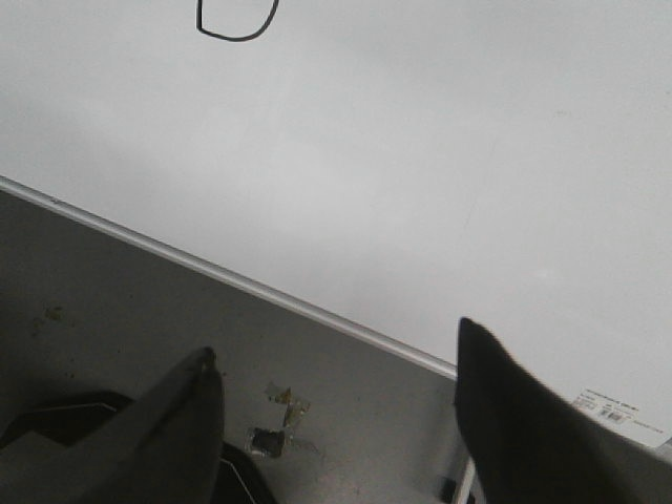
Which of the spot at (38, 193) and the spot at (87, 30) is at the front, depth-wise?

Between the spot at (38, 193) and the spot at (87, 30), the one that comes first in depth is the spot at (87, 30).

Along the viewing direction, how far away is the spot at (544, 436)?

By my estimate, the spot at (544, 436) is 7.6cm from the camera.

So how far away from us is the spot at (322, 396) in this picture?

The depth of the spot at (322, 396) is 110.9cm.

Give the 3D distance separating the spot at (470, 429) and the spot at (38, 193).

The distance of the spot at (470, 429) from the spot at (38, 193) is about 50.9cm.

